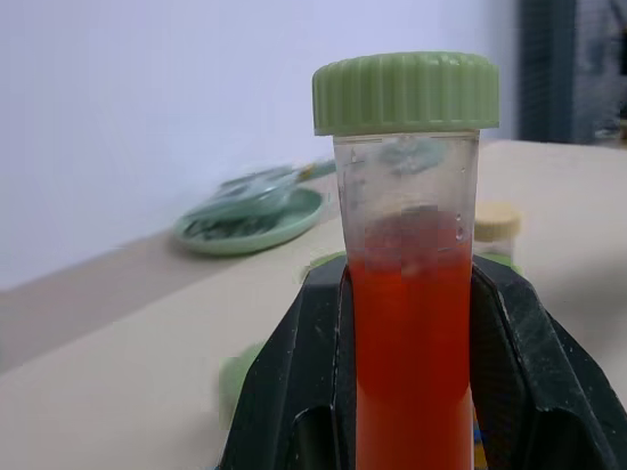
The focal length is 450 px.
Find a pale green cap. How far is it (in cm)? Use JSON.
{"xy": [399, 91], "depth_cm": 6.9}
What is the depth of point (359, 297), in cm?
8.6
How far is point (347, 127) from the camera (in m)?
0.075
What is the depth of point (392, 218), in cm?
7.9
